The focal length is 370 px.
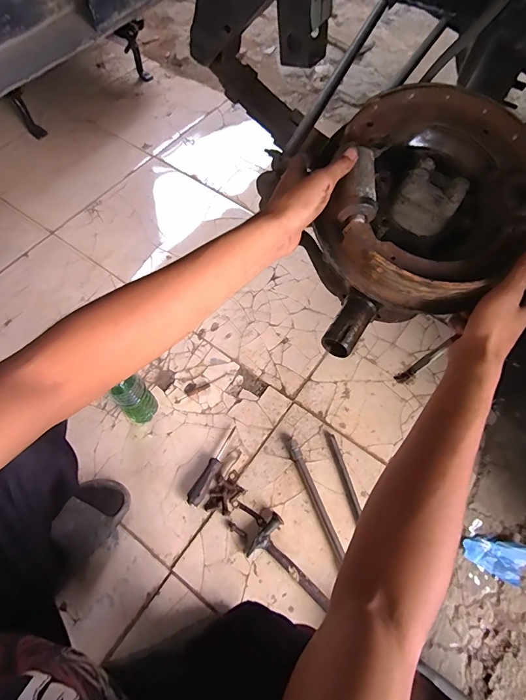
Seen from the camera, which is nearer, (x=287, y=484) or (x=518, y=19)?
(x=518, y=19)

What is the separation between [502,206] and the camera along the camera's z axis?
1.408 ft

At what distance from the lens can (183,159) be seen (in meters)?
1.13

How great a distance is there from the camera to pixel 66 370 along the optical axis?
303mm

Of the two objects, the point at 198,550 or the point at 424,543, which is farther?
the point at 198,550

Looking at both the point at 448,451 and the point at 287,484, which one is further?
the point at 287,484

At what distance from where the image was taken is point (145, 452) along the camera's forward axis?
0.75m

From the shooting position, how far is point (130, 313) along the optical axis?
0.32 meters

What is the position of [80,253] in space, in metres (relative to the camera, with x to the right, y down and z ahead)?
(-0.467, -0.248, 0.944)

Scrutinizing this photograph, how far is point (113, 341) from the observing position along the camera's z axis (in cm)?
31.9

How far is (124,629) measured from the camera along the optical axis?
61.4cm

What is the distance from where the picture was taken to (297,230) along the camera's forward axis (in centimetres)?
37.7

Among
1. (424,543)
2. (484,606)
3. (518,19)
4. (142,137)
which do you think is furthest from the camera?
(142,137)

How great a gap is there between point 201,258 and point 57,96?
3.951ft

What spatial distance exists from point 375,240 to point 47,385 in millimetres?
346

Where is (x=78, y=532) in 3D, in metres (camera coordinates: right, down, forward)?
(-0.313, 0.309, 0.626)

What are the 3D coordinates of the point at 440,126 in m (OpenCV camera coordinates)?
(0.212, -0.268, 0.442)

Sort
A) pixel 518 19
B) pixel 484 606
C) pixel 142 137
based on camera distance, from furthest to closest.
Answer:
pixel 142 137, pixel 484 606, pixel 518 19

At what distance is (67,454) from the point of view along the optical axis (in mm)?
381

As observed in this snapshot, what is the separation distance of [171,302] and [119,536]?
0.54 metres

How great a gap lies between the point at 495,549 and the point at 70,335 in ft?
2.61

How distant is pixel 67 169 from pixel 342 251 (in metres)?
0.99

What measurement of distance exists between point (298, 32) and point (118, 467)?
0.79m
